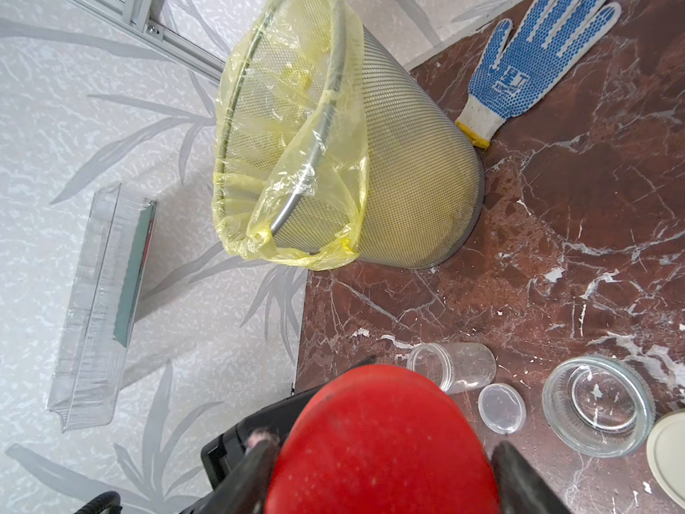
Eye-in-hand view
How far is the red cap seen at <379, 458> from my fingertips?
2.6 cm

